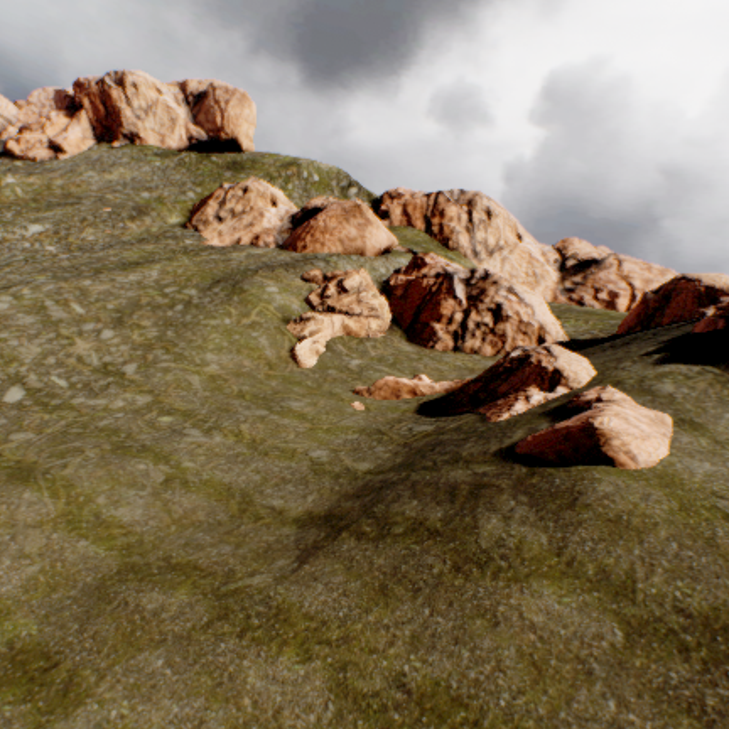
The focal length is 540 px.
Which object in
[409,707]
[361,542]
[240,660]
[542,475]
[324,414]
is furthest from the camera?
[324,414]

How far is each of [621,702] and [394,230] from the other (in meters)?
61.3

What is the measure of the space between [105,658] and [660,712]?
8.54 m

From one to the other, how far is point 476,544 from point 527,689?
3.06 metres

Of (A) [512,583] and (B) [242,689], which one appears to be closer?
(B) [242,689]

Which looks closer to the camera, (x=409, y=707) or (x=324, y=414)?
(x=409, y=707)

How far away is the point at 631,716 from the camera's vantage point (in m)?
7.26

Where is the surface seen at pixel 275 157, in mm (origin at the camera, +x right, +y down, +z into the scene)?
(-12858, -29178, 79520)

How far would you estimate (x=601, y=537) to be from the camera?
1020cm

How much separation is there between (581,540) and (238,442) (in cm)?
1174

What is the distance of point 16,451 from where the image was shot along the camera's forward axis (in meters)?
16.8

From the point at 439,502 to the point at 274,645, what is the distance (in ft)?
16.6

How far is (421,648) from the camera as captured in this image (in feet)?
27.9

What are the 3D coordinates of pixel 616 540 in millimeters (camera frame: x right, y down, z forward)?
(4702, 3333, 10088)

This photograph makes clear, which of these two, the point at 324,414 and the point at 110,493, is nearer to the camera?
the point at 110,493

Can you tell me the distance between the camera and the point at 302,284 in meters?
36.1

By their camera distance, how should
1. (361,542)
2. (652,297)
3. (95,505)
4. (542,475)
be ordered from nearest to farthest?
(361,542) → (542,475) → (95,505) → (652,297)

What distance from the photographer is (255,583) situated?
407 inches

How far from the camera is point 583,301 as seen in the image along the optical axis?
209ft

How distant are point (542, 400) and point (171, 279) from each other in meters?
26.4

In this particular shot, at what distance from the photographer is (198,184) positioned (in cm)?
6801

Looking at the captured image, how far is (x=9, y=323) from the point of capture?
1051 inches

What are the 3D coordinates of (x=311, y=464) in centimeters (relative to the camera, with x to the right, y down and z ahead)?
(-169, 320, 1666)
